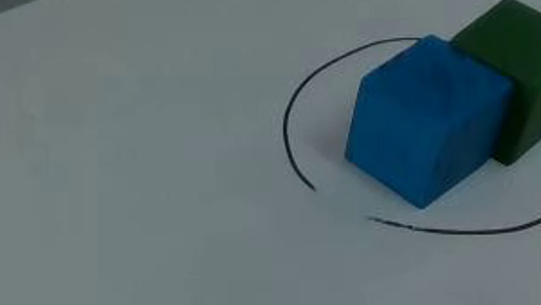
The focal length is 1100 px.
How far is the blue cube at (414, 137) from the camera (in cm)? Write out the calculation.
True span ≈ 6.8 cm
Endpoints: (386, 185), (463, 54)
Apparent span = √((463 - 386)² + (185 - 54)²) = 152 px
Distance from the camera = focal length × true span / apparent span = 1100 × 6.8 / 152 = 49.2 cm
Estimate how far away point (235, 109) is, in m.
0.569
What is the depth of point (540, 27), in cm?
52.5
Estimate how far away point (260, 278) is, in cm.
49.7
